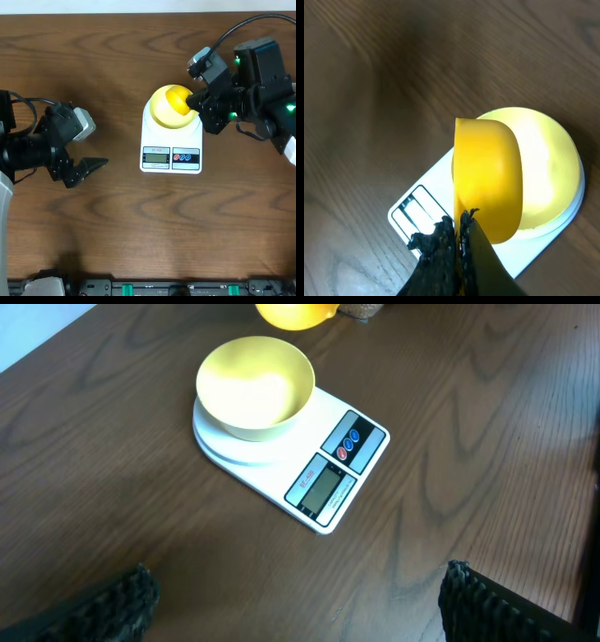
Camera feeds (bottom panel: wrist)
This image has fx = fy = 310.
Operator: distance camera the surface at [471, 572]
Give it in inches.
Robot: 3.4 in
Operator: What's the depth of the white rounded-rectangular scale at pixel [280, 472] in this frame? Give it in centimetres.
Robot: 33.4 cm
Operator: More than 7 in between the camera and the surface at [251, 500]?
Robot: Yes
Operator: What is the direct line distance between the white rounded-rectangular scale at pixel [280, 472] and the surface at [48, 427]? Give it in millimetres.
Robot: 297 mm
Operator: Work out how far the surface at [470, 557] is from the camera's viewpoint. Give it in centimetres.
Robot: 32.5 cm
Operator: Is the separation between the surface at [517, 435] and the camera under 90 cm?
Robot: Yes
